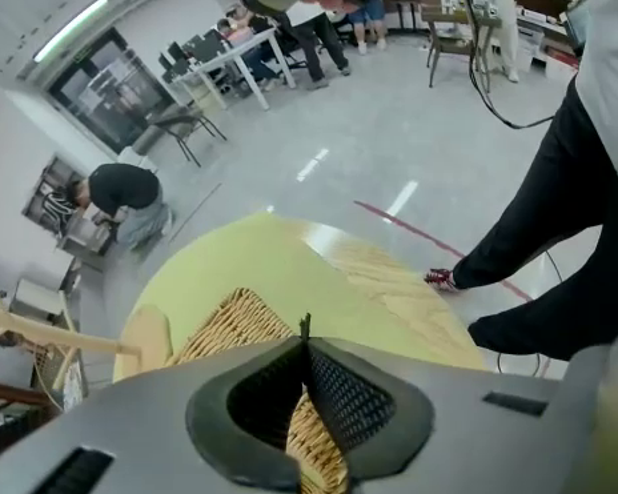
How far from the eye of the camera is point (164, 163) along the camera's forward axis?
2.443 meters

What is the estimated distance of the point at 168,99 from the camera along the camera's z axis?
328.3 centimetres

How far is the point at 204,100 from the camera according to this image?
2.936 m

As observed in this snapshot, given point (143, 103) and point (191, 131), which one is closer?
point (191, 131)

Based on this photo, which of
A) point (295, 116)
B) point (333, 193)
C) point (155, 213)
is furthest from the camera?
point (295, 116)

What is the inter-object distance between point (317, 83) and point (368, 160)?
141.9 cm

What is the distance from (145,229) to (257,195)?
3.462 feet

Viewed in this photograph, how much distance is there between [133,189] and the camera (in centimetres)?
124.1

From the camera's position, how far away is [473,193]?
0.936 meters

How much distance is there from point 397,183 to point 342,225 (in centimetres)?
42.6

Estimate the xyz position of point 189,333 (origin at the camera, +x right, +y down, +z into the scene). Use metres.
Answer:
(-0.168, 0.125, 0.248)

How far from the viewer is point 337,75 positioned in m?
1.912

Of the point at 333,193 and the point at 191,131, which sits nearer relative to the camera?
the point at 333,193

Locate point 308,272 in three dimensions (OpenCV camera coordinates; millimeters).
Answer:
(-1, 29, 227)

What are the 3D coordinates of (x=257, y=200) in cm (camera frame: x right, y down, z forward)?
(-37.7, -34.4, 142.7)

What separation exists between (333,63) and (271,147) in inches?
70.35

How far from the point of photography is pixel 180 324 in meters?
0.260

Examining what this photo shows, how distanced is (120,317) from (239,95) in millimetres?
3338

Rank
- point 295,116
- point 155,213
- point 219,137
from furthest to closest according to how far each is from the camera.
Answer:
point 219,137 → point 295,116 → point 155,213

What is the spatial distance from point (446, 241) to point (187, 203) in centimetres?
209.8

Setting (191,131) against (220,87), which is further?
(220,87)

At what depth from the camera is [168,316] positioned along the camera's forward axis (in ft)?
0.900

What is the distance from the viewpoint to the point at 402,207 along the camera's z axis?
41.22 inches
